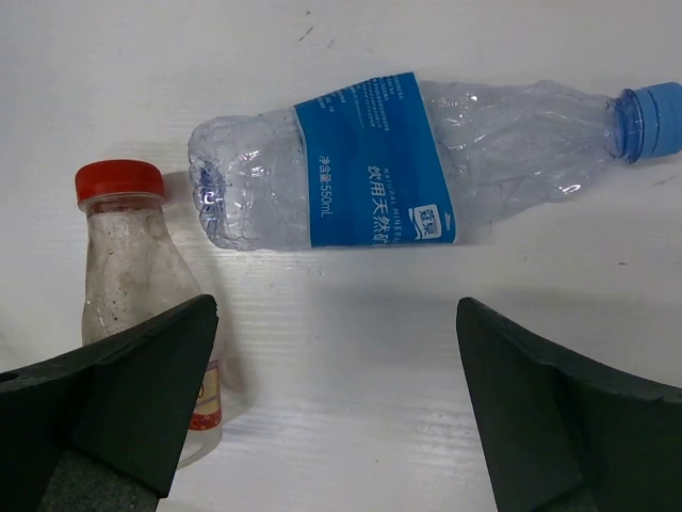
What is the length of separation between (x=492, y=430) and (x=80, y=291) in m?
0.232

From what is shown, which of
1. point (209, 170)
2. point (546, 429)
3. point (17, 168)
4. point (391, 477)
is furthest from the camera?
point (17, 168)

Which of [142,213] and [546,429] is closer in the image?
[546,429]

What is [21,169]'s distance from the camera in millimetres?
241

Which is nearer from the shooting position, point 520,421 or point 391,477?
point 520,421

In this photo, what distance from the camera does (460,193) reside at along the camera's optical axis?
0.677 feet

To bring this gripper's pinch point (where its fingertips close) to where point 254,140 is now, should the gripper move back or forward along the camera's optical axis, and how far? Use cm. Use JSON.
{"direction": "forward", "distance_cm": 2.2}

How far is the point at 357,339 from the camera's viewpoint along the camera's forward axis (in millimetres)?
221

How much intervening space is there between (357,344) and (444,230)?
81 millimetres

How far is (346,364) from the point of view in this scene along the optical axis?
222 millimetres

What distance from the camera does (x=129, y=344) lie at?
98mm

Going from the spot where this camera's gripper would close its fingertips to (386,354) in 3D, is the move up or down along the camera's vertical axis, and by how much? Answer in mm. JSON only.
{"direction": "down", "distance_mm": 34}

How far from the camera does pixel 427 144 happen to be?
18.6cm

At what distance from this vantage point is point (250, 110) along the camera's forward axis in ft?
0.742

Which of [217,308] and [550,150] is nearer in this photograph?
[550,150]

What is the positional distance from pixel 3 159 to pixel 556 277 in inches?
12.45

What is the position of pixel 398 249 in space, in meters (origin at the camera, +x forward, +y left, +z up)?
(0.218, -0.025, 0.002)

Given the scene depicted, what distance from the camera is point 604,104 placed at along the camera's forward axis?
8.03 inches

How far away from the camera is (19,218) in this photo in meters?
0.241

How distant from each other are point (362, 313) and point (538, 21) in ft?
0.570

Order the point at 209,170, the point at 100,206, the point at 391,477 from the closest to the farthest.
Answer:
1. the point at 209,170
2. the point at 100,206
3. the point at 391,477

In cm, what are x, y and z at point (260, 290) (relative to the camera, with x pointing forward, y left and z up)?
(22.7, 4.9, -2.0)

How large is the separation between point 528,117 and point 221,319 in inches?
7.52

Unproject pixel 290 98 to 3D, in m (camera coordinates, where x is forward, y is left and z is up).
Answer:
(0.224, 0.032, 0.083)

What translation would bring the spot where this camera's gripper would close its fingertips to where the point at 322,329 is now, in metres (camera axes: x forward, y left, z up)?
(0.074, 0.009, -0.021)

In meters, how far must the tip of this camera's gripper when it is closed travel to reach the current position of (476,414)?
0.058

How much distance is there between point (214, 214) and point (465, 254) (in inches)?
4.88
